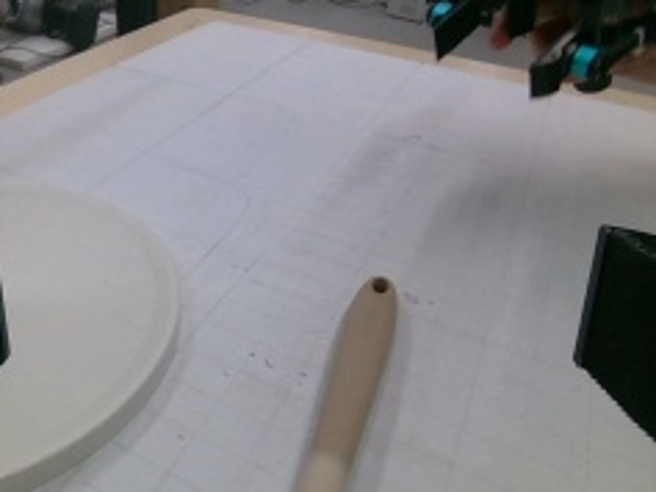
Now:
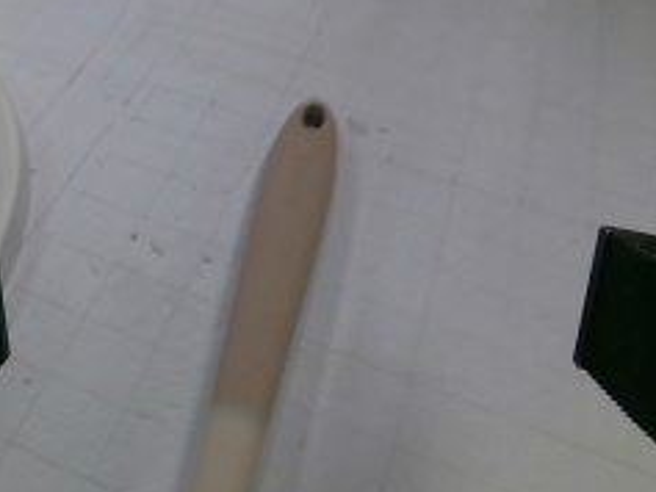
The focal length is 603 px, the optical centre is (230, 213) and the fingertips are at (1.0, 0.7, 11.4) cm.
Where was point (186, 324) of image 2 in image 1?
[289, 413]
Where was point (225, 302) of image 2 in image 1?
[317, 401]
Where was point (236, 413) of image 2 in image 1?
[328, 457]
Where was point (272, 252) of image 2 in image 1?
[351, 368]
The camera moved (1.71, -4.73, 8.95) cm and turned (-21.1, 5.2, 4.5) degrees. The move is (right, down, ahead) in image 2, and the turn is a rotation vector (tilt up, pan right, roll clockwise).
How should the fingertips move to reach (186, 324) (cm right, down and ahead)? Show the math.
Match in image 1: (289, 413)
Lens distortion: small
With the camera's turn undone = (289, 413) rotated by (21.1, -5.2, -4.5) degrees = (238, 181)
Parallax in y = 181 - 324 = -143 px
Pixels from centre = 181 - 213 = -32 px
Depth = (focal length * move down - pixels from centre * move ahead) / parallax = (603 * (-4.73) - (-32) * 8.95) / (-143) = (-2852.19 - (-286.4)) / (-143) = -2565.79 / (-143) = 17.9 cm
Right of the camera = (x - centre x) * depth / focal length = (186 - 230) * 17.9 / 603 = -1.3 cm
Down from the camera = (y - centre y) * depth / focal length = (324 - 213) * 17.9 / 603 = 3.3 cm
From the fingertips = (right, down, depth) - fingertips = (-1.3, 3.3, 17.9) - (1.0, 0.7, 11.4) = (-2.3, 2.6, 6.5) cm
Between the fingers? no
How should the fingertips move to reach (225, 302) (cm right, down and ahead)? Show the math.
Match in image 1: (317, 401)
Lens distortion: small
With the camera's turn undone = (317, 401) rotated by (21.1, -5.2, -4.5) degrees = (264, 168)
Parallax in y = 168 - 302 = -134 px
Pixels from centre = 168 - 213 = -45 px
Depth = (focal length * move down - pixels from centre * move ahead) / parallax = (603 * (-4.73) - (-45) * 8.95) / (-134) = (-2852.19 - (-402.75)) / (-134) = -2449.44 / (-134) = 18.3 cm
Right of the camera = (x - centre x) * depth / focal length = (225 - 230) * 18.3 / 603 = -0.2 cm
Down from the camera = (y - centre y) * depth / focal length = (302 - 213) * 18.3 / 603 = 2.7 cm
From the fingertips = (right, down, depth) - fingertips = (-0.2, 2.7, 18.3) - (1.0, 0.7, 11.4) = (-1.2, 2.0, 6.9) cm
Between the fingers? no
